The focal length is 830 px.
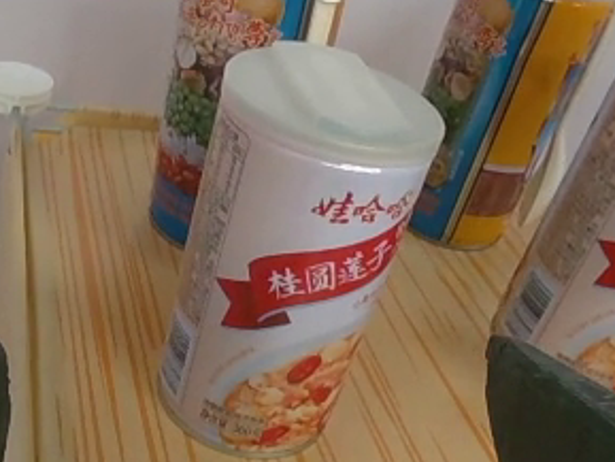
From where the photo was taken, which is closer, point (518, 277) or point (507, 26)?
point (518, 277)

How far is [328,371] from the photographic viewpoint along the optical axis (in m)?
0.265

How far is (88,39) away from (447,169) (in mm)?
259

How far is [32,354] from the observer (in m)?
0.280

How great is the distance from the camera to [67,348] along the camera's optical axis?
290mm

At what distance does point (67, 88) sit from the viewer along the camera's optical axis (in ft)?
1.775

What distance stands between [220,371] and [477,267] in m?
0.195

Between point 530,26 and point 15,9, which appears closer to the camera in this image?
point 530,26

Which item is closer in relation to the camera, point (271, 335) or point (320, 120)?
point (320, 120)

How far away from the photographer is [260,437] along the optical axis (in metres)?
0.270

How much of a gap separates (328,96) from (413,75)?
42.0cm

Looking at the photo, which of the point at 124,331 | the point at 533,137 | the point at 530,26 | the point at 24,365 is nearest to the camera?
the point at 24,365

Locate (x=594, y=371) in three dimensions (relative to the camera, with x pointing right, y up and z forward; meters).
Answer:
(0.103, -0.051, 0.302)

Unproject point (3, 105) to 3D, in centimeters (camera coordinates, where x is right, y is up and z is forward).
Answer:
(-14.8, 6.1, 39.5)

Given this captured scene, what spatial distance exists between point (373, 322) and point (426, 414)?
5.3 cm

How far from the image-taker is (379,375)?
33.0 centimetres

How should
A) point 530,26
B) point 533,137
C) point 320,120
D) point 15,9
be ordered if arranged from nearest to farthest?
point 320,120 < point 530,26 < point 533,137 < point 15,9

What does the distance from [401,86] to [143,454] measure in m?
0.143

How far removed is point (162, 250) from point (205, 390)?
0.367ft

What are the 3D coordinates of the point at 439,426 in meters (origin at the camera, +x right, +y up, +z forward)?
(0.049, -0.074, 0.313)

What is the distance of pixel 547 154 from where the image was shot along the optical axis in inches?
16.27

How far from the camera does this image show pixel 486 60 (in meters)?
0.374

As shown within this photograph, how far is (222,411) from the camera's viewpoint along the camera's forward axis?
0.874ft
